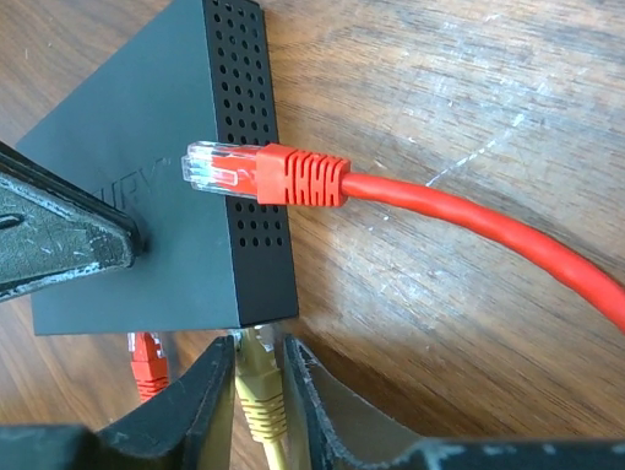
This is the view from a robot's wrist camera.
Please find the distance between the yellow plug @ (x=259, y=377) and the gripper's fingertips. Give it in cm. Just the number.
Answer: 1.0
